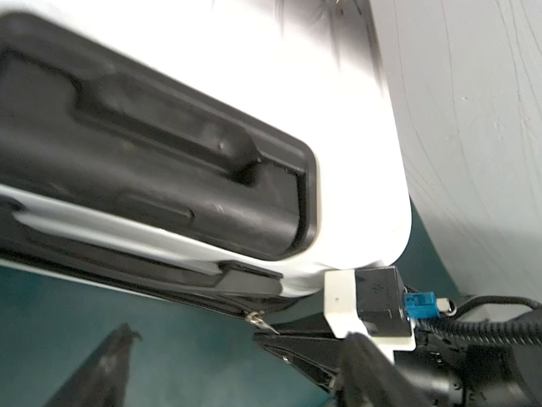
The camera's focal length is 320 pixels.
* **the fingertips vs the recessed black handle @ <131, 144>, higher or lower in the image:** Lower.
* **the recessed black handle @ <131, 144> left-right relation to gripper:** Left.
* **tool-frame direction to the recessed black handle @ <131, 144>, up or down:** Up.
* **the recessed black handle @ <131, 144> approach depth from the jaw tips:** 77 mm.
